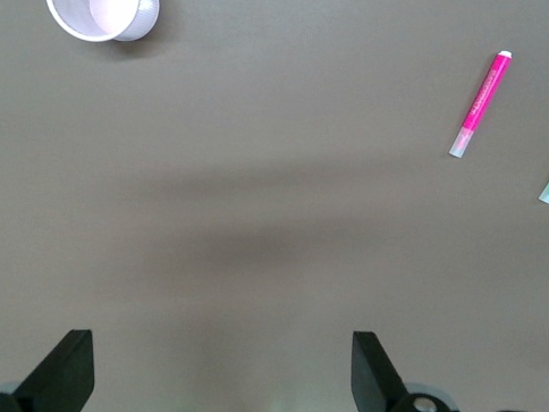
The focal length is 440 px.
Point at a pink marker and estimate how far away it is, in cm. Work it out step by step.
Position in the image: (480, 103)
Edges: (454, 156), (506, 52)
Size in the image = sqrt((506 - 454)^2 + (156 - 52)^2) = 116 px
Real size ≈ 13.2 cm
Distance from the camera = focal length * real size / size in the image = 440 * 13.2 / 116 = 50.1 cm
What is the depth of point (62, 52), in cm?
51.5
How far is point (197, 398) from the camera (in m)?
0.638
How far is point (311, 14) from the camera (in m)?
0.501
